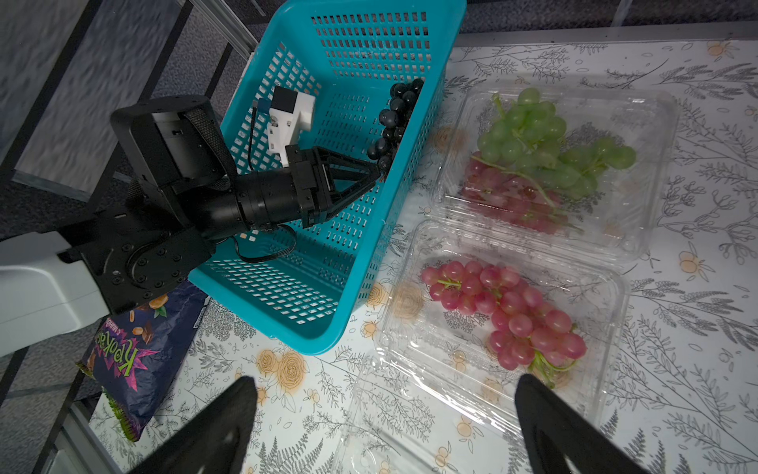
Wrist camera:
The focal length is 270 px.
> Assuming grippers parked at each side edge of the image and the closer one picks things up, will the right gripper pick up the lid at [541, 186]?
yes
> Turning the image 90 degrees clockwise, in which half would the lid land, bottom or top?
bottom
